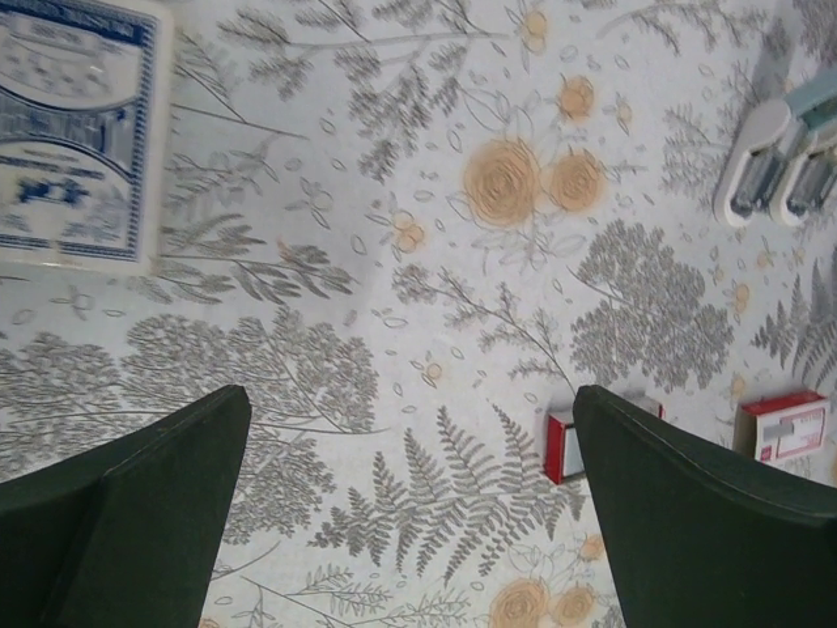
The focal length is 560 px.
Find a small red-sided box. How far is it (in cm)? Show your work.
Position in the image: (780, 424)
Edge pixels: (733, 439), (826, 418)
Apparent span = √((826 - 733)² + (439 - 418)²) = 95 px
Real span ≈ 6.4 cm
Distance from the camera = focal length · real span / apparent span = 560 · 6.4 / 95 = 37.7 cm
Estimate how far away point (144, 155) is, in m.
0.187
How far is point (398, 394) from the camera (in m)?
0.263
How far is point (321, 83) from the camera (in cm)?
22.2
